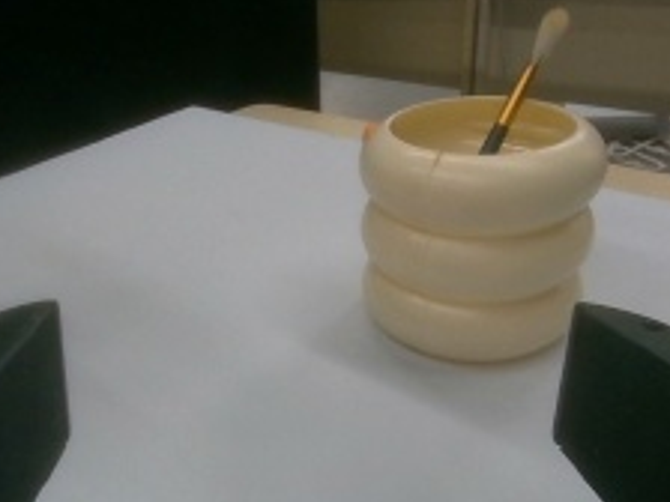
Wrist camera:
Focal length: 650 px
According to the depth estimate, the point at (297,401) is 28.4 cm from the camera.
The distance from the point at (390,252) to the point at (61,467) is 16.9 cm.
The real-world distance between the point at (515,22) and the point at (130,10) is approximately 93.2 cm.
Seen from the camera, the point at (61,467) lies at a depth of 25.2 cm.
